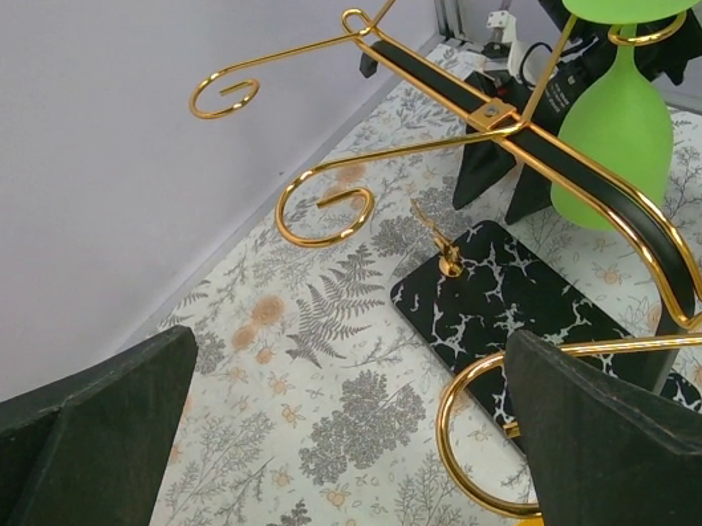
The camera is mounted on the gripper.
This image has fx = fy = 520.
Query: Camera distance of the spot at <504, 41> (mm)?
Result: 512 millimetres.
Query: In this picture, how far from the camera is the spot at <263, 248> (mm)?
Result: 658 millimetres.
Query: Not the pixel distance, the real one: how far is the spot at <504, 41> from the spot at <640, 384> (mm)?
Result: 345 millimetres.
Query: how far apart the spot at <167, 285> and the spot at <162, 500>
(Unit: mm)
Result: 266 millimetres.
